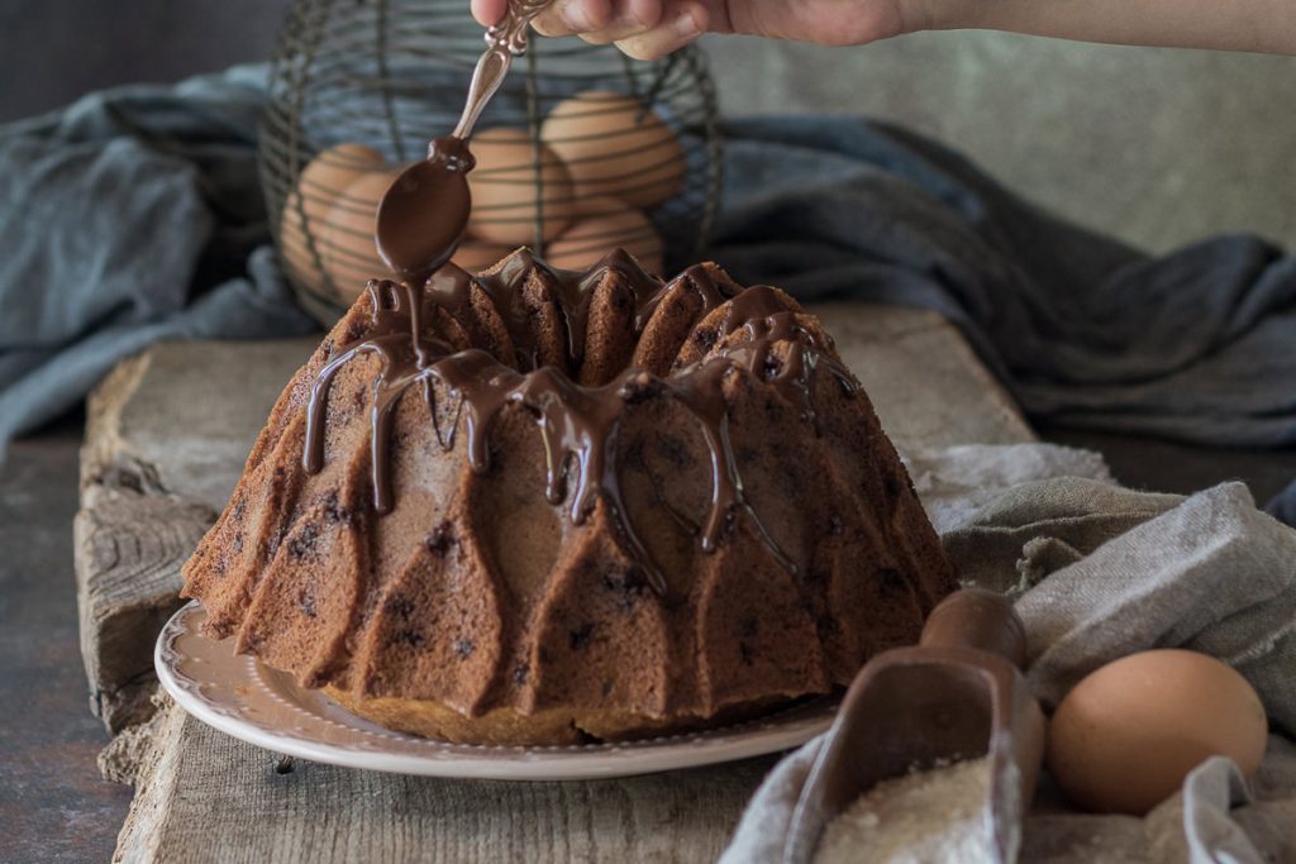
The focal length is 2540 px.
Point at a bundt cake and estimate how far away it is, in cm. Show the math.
Location: (568, 509)
Opposite edges: (210, 530), (915, 499)
Span in pixels = √((915 - 210)² + (530 - 499)²) = 706 px
Real span ≈ 20.5 cm
Depth = focal length × real span / span in pixels = 2540 × 20.5 / 706 = 73.8 cm
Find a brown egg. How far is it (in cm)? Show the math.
Location: (1152, 728)
Opposite edges: (1048, 762), (1256, 695)
Span in pixels = √((1256 - 1048)² + (762 - 695)²) = 219 px
Real span ≈ 6.0 cm
Depth = focal length × real span / span in pixels = 2540 × 6.0 / 219 = 69.6 cm
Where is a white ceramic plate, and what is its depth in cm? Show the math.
Location: (398, 753)
Opposite edges: (165, 686), (818, 733)
Span in pixels = √((818 - 165)² + (733 - 686)²) = 655 px
Real span ≈ 19.0 cm
Depth = focal length × real span / span in pixels = 2540 × 19.0 / 655 = 73.7 cm
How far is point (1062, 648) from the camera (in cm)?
74.1
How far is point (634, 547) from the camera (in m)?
0.721
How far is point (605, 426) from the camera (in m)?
0.716
